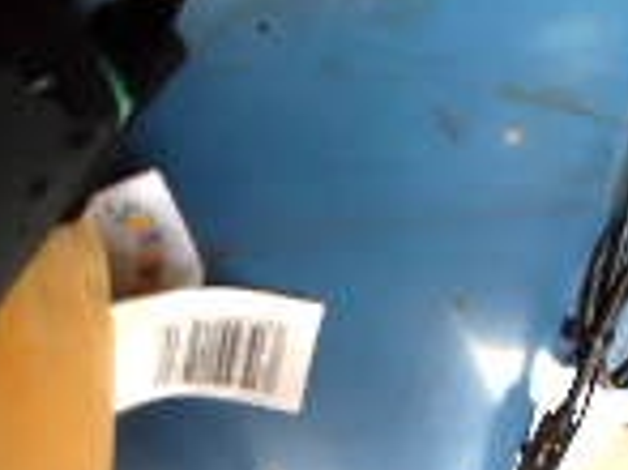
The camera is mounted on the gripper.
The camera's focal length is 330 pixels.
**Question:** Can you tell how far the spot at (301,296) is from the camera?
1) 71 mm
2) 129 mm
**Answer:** 1) 71 mm

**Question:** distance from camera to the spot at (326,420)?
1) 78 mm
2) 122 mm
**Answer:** 1) 78 mm

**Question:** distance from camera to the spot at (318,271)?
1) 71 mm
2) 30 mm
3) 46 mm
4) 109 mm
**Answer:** 1) 71 mm

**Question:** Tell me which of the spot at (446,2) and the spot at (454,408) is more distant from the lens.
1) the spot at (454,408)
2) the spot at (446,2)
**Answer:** 1) the spot at (454,408)

